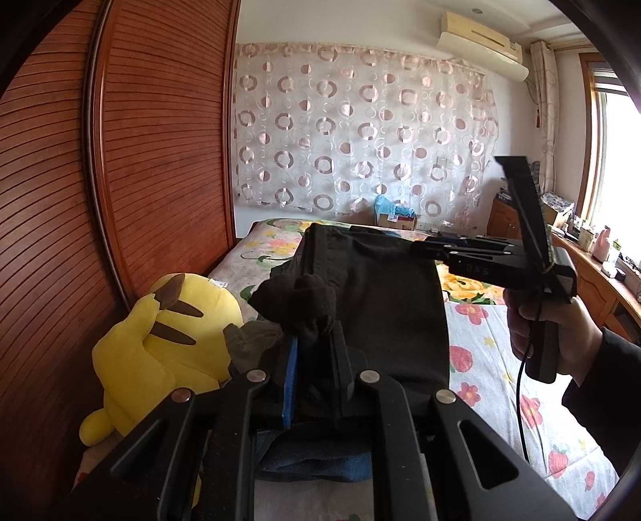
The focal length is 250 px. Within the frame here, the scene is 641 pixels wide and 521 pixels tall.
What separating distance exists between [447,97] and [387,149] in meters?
0.714

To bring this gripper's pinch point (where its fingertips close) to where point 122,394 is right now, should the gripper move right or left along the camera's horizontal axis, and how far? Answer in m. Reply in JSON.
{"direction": "left", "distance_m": 0.287}

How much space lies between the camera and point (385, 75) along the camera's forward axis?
1394 mm

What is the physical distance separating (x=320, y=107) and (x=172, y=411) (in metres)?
2.003

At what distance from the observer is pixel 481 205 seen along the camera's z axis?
1.771 metres

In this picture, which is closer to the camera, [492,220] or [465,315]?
[465,315]

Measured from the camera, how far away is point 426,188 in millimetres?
1808

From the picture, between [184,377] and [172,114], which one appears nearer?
[184,377]

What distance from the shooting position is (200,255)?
3.020ft

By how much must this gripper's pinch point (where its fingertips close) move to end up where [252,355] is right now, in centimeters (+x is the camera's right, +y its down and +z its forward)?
(-3.5, 1.3, 0.0)

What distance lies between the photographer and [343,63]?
1.388 meters

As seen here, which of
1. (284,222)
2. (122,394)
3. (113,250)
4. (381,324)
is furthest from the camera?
(284,222)

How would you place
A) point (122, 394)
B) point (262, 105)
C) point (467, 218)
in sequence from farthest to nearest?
1. point (467, 218)
2. point (262, 105)
3. point (122, 394)

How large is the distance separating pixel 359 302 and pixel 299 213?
6.348 feet

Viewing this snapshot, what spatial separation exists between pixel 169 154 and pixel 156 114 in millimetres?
146

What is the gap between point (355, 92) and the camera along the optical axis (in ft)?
4.937

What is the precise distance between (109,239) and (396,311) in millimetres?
604

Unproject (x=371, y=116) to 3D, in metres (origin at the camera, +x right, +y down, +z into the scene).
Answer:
(0.435, -1.171, 1.591)

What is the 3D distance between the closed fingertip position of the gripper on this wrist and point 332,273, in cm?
9.3

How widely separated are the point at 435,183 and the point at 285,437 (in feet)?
6.868

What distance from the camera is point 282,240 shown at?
1.125 meters

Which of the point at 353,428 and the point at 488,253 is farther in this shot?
the point at 488,253

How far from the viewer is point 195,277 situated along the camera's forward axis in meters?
0.485

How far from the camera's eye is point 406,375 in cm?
13.2

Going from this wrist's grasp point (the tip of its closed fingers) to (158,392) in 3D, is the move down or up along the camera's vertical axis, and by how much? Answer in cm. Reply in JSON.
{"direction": "down", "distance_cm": 15.0}

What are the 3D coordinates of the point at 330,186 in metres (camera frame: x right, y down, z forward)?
(0.128, -0.671, 1.909)

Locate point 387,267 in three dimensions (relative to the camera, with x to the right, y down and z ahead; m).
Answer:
(0.068, -0.002, 0.224)
